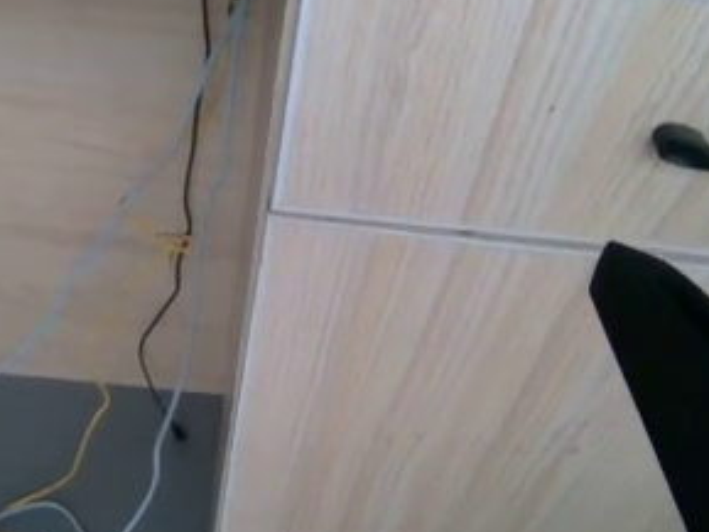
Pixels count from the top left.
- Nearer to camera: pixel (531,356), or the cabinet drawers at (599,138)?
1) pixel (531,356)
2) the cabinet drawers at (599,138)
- 2
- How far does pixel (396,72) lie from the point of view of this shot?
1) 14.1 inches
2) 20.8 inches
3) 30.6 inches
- 1
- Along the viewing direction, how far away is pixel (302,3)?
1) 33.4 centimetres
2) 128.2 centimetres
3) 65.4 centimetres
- 1
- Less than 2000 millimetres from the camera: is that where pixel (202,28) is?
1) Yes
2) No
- 1
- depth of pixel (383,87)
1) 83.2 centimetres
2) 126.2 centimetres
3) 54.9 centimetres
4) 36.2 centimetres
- 4
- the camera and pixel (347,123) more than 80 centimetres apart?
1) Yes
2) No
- 2
